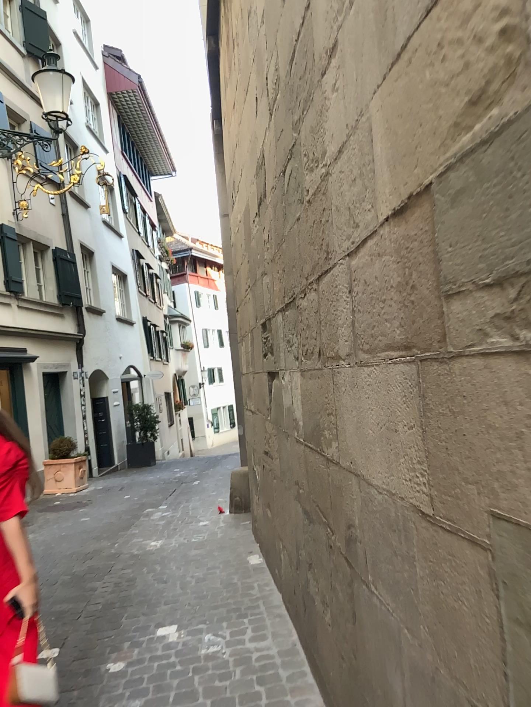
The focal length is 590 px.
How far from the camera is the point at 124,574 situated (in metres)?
4.34

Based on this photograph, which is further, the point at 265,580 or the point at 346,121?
the point at 265,580

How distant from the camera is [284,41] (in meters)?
2.36

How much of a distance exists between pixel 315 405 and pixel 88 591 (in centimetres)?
284

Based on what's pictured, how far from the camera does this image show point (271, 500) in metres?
3.65

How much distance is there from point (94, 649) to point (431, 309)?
116 inches

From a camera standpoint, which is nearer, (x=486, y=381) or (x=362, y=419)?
(x=486, y=381)

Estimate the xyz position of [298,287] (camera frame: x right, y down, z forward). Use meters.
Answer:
(0.13, -0.23, 2.30)

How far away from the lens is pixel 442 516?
41.9 inches

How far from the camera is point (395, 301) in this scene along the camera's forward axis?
1228mm

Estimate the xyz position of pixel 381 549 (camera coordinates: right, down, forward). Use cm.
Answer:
(29, 50, 144)

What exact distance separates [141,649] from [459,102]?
3.04 metres

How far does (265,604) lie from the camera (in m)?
3.40

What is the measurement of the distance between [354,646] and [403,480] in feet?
2.68

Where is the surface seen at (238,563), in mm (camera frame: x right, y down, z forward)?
(-190, 1572, 4262)

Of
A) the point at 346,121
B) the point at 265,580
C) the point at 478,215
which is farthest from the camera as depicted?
the point at 265,580

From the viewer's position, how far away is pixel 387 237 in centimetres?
125

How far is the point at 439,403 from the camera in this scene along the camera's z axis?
104cm

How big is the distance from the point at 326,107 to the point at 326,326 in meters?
0.64

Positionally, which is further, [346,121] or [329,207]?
[329,207]

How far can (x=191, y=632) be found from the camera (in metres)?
3.14

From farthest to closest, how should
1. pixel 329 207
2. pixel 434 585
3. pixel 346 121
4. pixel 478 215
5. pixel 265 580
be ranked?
pixel 265 580, pixel 329 207, pixel 346 121, pixel 434 585, pixel 478 215

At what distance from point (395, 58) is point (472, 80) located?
1.08 feet
